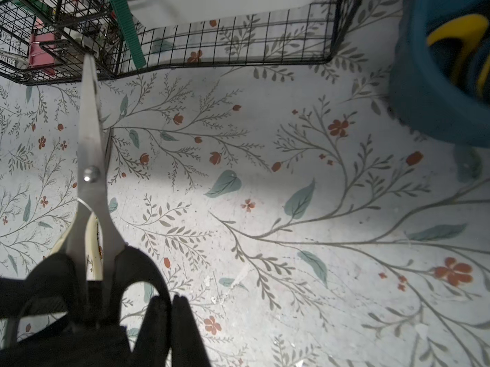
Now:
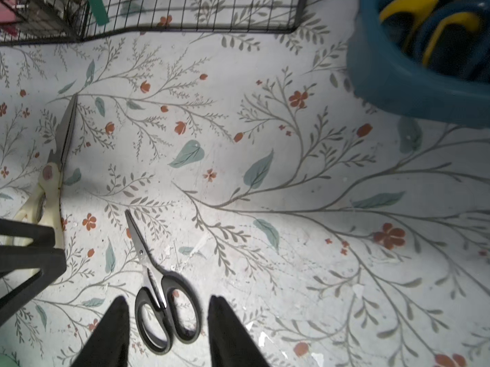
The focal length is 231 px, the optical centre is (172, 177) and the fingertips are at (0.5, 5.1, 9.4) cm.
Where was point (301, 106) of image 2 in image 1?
[342, 134]
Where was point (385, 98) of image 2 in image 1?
[435, 125]
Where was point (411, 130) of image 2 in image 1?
[468, 157]
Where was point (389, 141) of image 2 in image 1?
[444, 169]
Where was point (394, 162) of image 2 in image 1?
[452, 191]
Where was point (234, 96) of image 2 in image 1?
[269, 126]
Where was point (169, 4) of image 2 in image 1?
[200, 41]
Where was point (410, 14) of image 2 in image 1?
[458, 40]
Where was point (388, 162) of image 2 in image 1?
[445, 191]
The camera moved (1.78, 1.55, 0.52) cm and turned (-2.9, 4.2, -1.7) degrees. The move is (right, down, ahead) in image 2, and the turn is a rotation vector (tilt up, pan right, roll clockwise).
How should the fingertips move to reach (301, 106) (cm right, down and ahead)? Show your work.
Match in image 1: (342, 134)
Lens distortion: small
Without the rotation = (342, 134) rotated by (2.9, -4.2, 1.7) degrees = (320, 129)
Parallax in y = 129 - 106 = 23 px
Pixels from centre = 129 - 177 = -48 px
Depth = (focal length × move down - pixels from centre × move ahead) / parallax = (231 × 1.55 - (-48) × 0.52) / 23 = (358.05 - (-24.96)) / 23 = 383.01 / 23 = 16.7 cm
Right of the camera ≈ 9.4 cm
Down from the camera ≈ -4.8 cm
Offset = (right, down, depth) - fingertips = (9.4, -4.8, 16.7) - (0.5, 5.1, 9.4) = (8.9, -9.9, 7.3) cm
Between the fingers? no
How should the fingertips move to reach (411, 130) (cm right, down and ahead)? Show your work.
Match in image 1: (468, 157)
Lens distortion: small
Without the rotation = (468, 157) rotated by (2.9, -4.2, 1.7) degrees = (429, 155)
Parallax in y = 155 - 130 = 25 px
Pixels from centre = 155 - 177 = -22 px
Depth = (focal length × move down - pixels from centre × move ahead) / parallax = (231 × 1.55 - (-22) × 0.52) / 25 = (358.05 - (-11.44)) / 25 = 369.49 / 25 = 14.8 cm
Right of the camera = (x - centre x) × depth / focal length = (411 - 172) × 14.8 / 231 = 15.3 cm
Down from the camera = (y - centre y) × depth / focal length = (130 - 177) × 14.8 / 231 = -3.0 cm
Offset = (right, down, depth) - fingertips = (15.3, -3.0, 14.8) - (0.5, 5.1, 9.4) = (14.8, -8.1, 5.4) cm
Between the fingers? no
